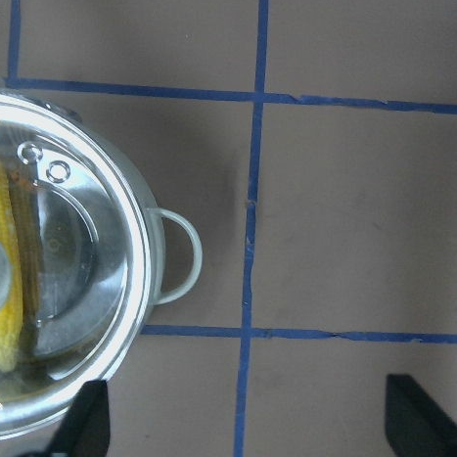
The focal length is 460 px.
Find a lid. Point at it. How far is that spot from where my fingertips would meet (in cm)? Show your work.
Where the fingertips would meet: pixel (243, 386), depth ~ 16.0 cm
Lid: pixel (24, 273), depth ~ 38.9 cm
Forward = object depth - fingertip depth = 38.9 - 16.0 = 22.9 cm
Right of the fingertips ~ -17.0 cm
Down from the fingertips ~ -1.4 cm
Total distance = sqrt(forward**2 + right**2 + down**2) = sqrt(22.9**2 + (-17.0)**2 + (-1.4)**2) = 28.6 cm
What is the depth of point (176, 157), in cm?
45.1
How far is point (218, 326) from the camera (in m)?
0.46
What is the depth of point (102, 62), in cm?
44.4
